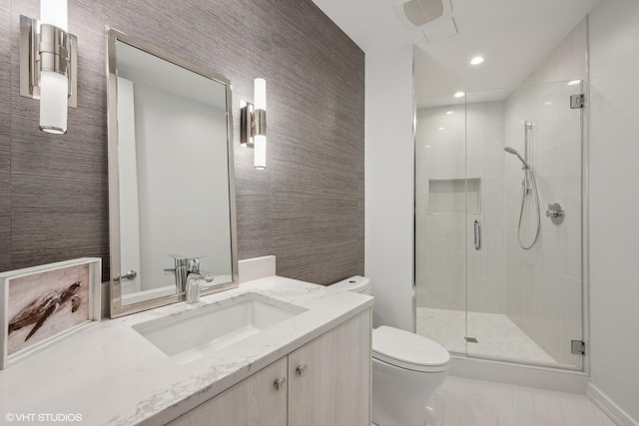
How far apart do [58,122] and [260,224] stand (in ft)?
2.83

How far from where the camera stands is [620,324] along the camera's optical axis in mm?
1661

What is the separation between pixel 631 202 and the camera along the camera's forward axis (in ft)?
5.18

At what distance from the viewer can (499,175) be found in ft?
8.32

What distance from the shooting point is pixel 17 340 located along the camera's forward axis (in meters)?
0.65

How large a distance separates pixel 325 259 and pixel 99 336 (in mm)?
1309

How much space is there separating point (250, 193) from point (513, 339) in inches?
92.4

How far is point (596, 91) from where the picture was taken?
1.86m

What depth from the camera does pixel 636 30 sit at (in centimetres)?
154

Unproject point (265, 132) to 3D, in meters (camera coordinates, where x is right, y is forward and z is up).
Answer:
(-0.25, 1.36, 0.37)

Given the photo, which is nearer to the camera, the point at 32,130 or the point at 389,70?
the point at 32,130

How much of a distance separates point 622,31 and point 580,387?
2.14m

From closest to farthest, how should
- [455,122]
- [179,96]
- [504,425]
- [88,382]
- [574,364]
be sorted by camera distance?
1. [88,382]
2. [179,96]
3. [504,425]
4. [574,364]
5. [455,122]

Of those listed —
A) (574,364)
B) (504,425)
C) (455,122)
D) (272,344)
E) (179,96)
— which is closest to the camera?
(272,344)

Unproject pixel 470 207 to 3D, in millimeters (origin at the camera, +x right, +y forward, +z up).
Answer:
(1295, 2566, 51)

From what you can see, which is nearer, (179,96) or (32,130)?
(32,130)

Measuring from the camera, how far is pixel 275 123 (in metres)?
1.57

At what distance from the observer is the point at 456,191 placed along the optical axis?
8.44 ft

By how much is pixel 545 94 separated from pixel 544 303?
5.16ft

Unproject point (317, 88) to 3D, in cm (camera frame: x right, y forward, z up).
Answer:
(-2, 189, 79)

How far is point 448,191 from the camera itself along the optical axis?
101 inches

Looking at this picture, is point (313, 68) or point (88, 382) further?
point (313, 68)

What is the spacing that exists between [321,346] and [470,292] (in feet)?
7.01
